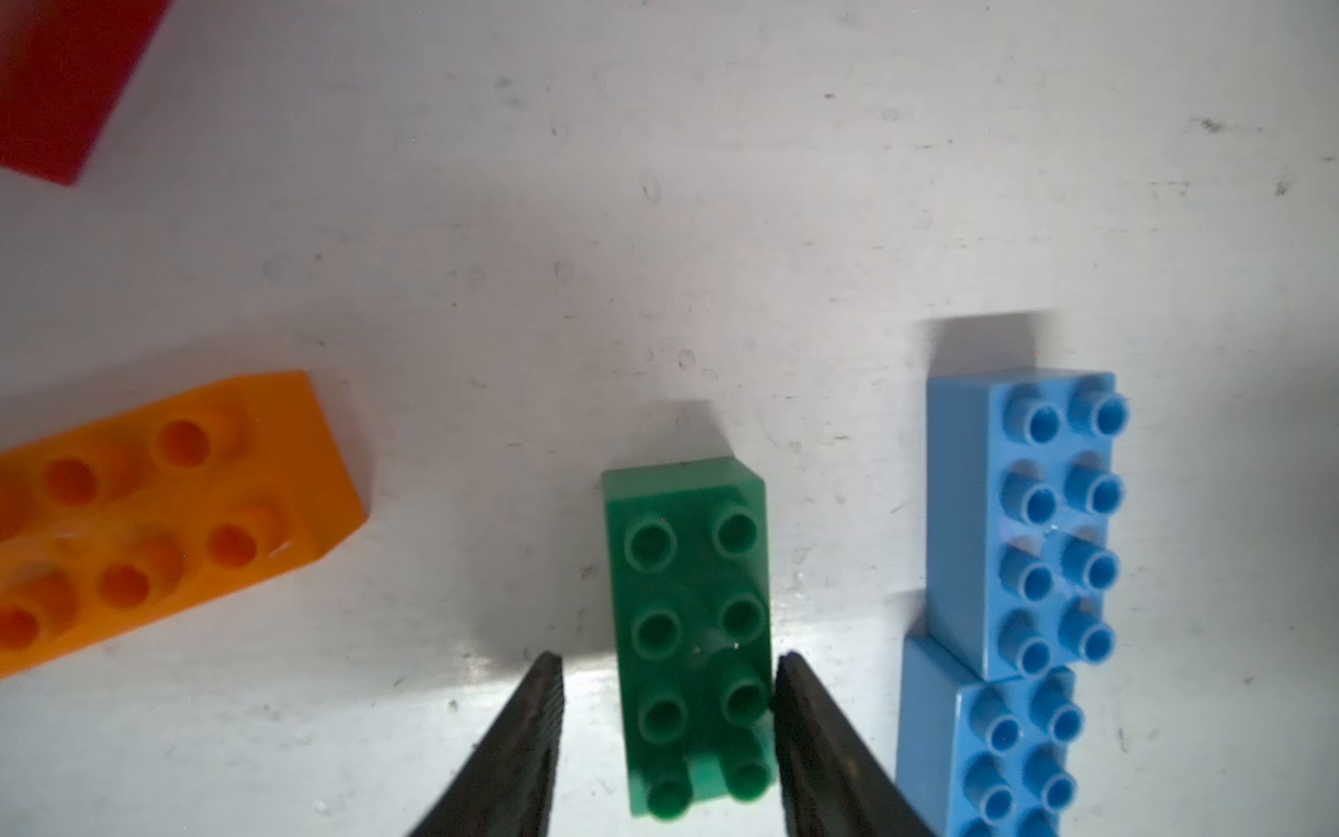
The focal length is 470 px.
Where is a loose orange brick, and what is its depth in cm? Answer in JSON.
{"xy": [159, 508], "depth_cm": 7.4}
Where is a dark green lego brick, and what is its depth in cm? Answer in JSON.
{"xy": [689, 637], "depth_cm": 9.3}
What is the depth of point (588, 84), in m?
0.095
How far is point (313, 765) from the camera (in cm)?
10.3
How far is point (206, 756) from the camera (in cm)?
9.9
